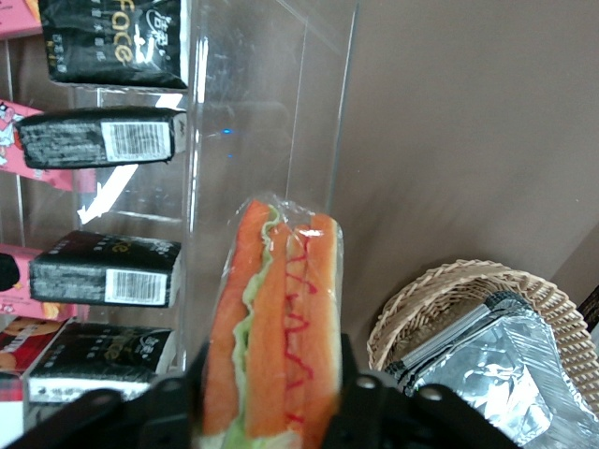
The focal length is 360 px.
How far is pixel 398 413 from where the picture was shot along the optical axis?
0.319 ft

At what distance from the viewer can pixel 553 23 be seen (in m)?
0.336

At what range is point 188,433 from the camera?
0.081 metres

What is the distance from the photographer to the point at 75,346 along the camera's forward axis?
23.0 cm

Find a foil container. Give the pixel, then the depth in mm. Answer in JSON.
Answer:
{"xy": [496, 359], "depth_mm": 373}

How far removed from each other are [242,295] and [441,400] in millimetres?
78

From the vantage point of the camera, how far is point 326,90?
324 mm

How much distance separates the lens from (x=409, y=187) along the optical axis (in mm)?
360

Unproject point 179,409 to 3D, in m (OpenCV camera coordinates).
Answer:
(-0.033, 0.049, 0.094)

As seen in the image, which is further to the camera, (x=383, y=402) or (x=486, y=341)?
(x=486, y=341)

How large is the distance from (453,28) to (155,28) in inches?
10.38

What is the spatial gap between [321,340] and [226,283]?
50 millimetres

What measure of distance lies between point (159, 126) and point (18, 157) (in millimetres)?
139

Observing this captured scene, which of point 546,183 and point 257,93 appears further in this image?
point 546,183

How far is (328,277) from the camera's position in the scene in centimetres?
14.9

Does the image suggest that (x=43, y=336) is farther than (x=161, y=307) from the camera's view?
Yes

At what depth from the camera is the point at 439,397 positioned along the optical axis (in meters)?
0.097

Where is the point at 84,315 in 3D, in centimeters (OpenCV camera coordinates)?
(-17.6, 7.3, 28.8)
